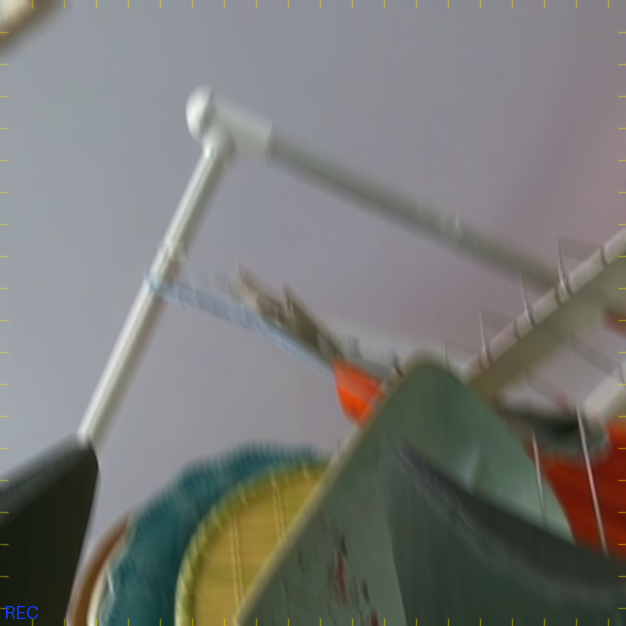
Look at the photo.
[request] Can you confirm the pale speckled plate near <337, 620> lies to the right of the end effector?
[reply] Yes.
